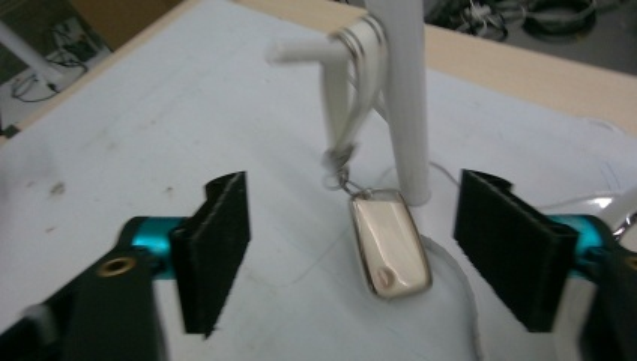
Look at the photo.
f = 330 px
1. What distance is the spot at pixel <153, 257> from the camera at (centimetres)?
7.2 cm
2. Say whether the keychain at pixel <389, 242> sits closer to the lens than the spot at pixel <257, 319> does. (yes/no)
Yes
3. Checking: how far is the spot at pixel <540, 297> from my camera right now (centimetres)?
7.4 cm
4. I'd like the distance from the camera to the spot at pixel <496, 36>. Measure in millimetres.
1259 mm
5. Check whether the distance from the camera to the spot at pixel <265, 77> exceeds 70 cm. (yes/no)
No
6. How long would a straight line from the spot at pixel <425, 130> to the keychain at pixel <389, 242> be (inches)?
2.7 in
